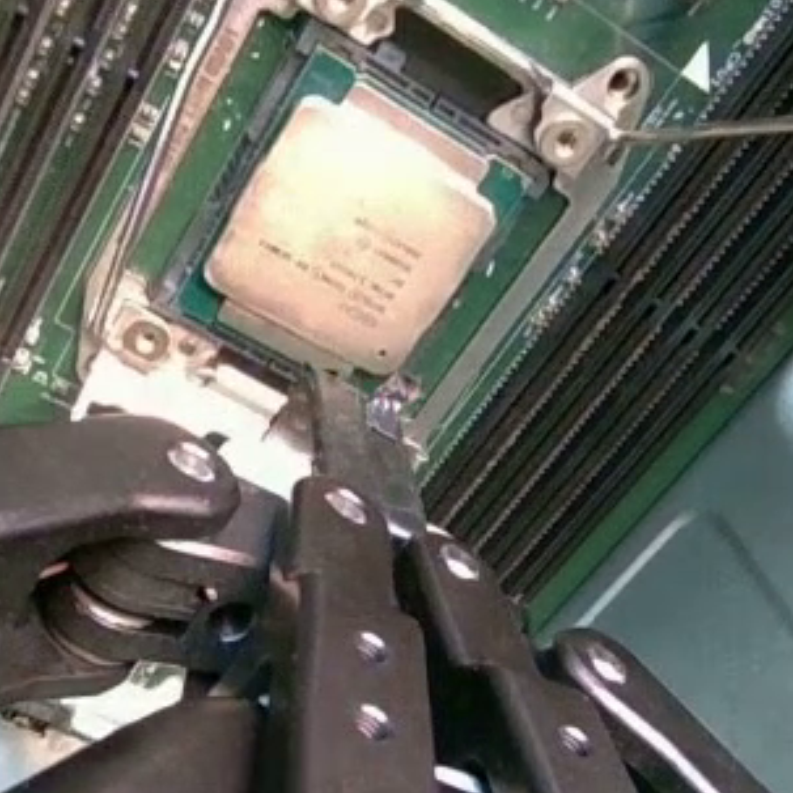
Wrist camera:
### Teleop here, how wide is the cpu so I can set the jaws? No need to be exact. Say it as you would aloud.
Forty-three millimetres.

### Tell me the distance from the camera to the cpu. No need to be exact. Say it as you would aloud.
One hundred eighty-six millimetres.

